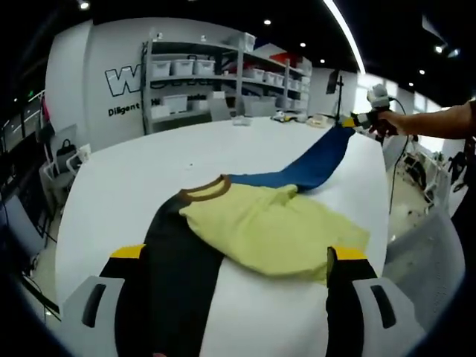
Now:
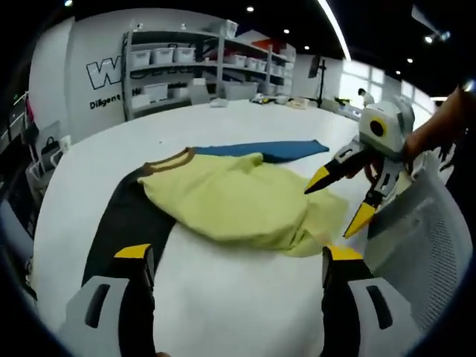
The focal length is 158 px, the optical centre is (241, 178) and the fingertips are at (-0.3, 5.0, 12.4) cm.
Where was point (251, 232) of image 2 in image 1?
[298, 269]
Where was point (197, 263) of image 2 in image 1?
[249, 295]
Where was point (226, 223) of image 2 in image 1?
[275, 261]
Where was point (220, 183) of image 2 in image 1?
[263, 218]
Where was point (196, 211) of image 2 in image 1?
[247, 249]
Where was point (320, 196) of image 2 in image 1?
[346, 229]
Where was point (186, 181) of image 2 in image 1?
[232, 217]
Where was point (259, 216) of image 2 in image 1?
[302, 252]
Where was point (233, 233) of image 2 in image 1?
[283, 270]
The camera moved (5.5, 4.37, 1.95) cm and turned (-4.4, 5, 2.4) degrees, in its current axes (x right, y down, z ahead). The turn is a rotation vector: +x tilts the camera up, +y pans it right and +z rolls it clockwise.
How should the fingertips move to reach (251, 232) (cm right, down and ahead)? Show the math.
Same point in image 1: (298, 269)
Lens distortion: too large to triangulate
Depth ≈ 17.8 cm
Right of the camera ≈ 1.2 cm
Down from the camera ≈ 6.3 cm
From the fingertips = (right, down, depth) - fingertips = (1.2, 6.3, 17.8) - (-0.3, 5.0, 12.4) = (1.5, 1.3, 5.4) cm
Between the fingers? no
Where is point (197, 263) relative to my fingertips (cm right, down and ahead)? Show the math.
Same point in image 1: (249, 295)
Lens distortion: too large to triangulate
Depth ≈ 16.8 cm
Right of the camera ≈ -5.3 cm
Down from the camera ≈ 10.4 cm
From the fingertips = (right, down, depth) - fingertips = (-5.3, 10.4, 16.8) - (-0.3, 5.0, 12.4) = (-5.0, 5.4, 4.4) cm
Between the fingers? no
